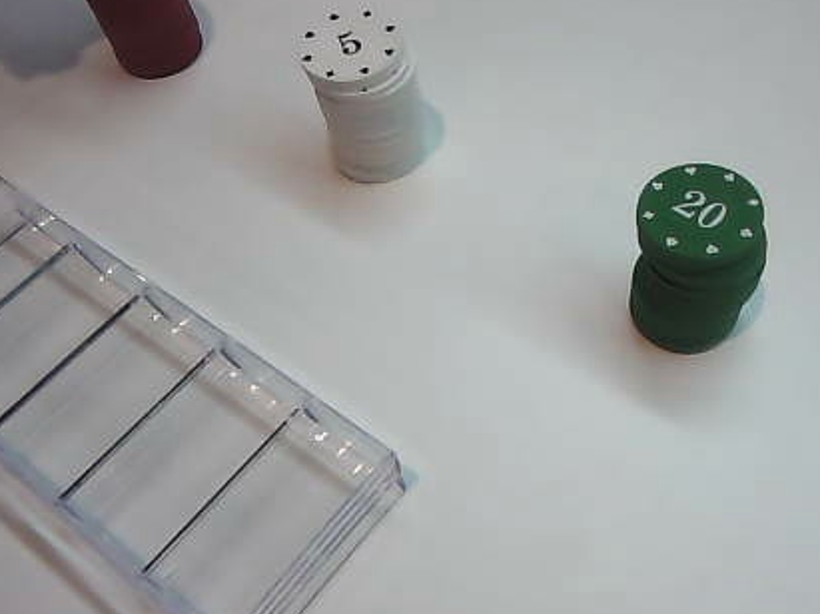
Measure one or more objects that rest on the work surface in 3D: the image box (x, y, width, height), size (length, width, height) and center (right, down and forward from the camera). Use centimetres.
- green poker chip stack: [630, 163, 136, 190]; [3.9, 3.8, 5.5]; [9.2, -1.3, 29.3] cm
- white poker chip stack: [299, 8, 132, 175]; [3.8, 3.8, 5.5]; [-1.6, -7.8, 35.9] cm

